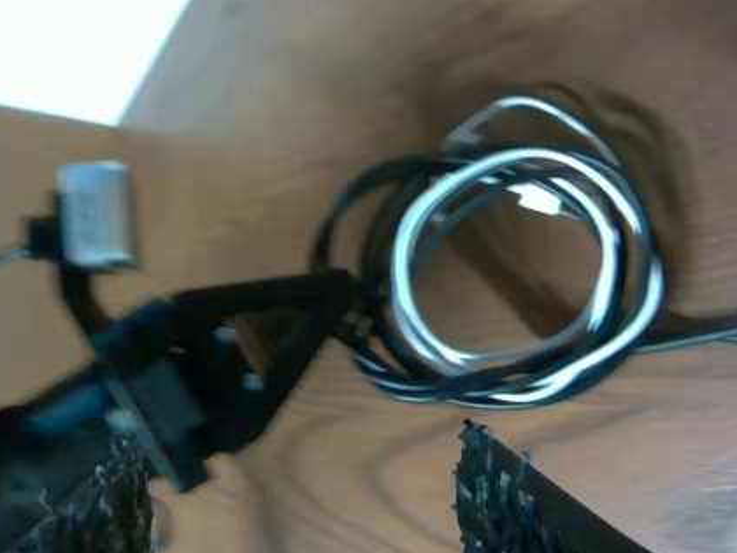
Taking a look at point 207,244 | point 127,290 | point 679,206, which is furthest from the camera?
point 127,290

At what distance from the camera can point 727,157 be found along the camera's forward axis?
0.727ft

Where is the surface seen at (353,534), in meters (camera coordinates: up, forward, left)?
(-0.172, 0.379, 0.011)

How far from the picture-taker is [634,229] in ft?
0.742

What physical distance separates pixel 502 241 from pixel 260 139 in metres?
0.293

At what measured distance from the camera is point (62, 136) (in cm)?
94.0

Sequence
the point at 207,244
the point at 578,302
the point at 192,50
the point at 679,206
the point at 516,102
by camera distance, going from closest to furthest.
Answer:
1. the point at 679,206
2. the point at 578,302
3. the point at 516,102
4. the point at 207,244
5. the point at 192,50

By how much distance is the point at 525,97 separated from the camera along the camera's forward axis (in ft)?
0.944

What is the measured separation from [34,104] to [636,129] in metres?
0.972

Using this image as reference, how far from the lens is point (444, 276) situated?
1.072 feet

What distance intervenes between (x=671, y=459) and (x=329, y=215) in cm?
23.5

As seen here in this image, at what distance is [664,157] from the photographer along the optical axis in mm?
238

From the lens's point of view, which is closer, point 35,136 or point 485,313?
point 485,313

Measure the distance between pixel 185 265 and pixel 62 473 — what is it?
48.6 cm

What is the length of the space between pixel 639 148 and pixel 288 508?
353 mm

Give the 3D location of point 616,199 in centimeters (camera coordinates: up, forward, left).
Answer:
(2.8, 22.5, -9.0)

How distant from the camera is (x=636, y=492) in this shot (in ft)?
0.786

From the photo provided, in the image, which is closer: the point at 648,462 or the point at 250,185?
the point at 648,462

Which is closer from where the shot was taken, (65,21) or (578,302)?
(578,302)

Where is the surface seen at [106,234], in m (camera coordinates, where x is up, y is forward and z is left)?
(0.016, 0.206, 0.100)

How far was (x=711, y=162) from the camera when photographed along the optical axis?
0.738ft

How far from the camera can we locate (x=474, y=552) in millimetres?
87

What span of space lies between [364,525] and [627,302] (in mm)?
229
